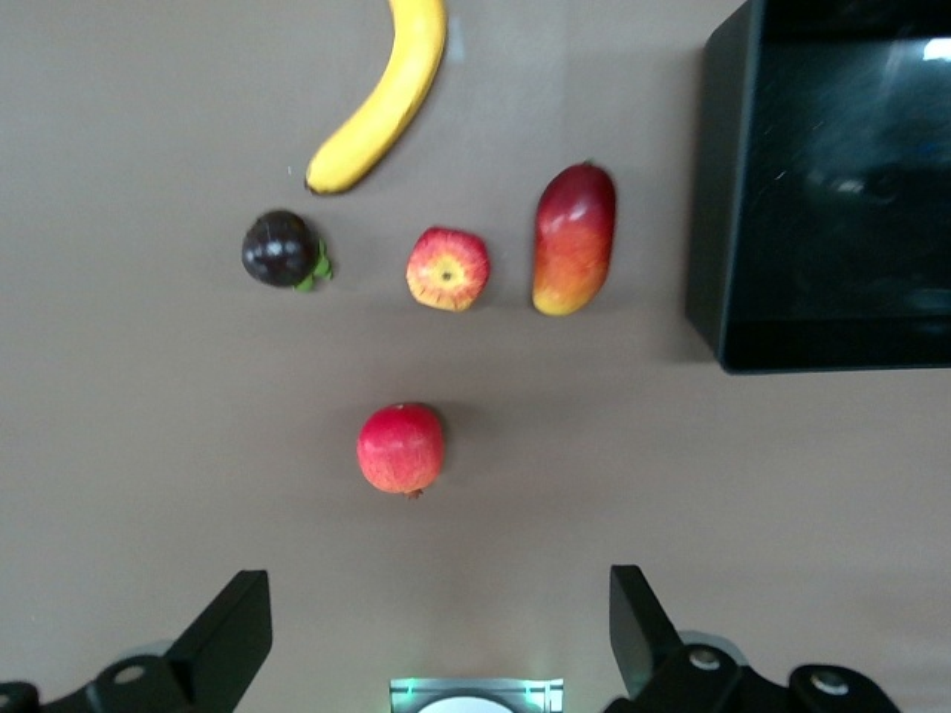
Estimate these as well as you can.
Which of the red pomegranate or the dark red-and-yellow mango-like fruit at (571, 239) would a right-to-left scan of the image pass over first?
The dark red-and-yellow mango-like fruit

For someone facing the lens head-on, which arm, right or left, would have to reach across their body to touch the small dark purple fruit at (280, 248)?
Left

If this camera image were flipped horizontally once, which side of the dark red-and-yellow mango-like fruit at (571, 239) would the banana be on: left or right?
Right

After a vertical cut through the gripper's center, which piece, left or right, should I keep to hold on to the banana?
Left

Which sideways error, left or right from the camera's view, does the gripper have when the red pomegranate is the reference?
Right

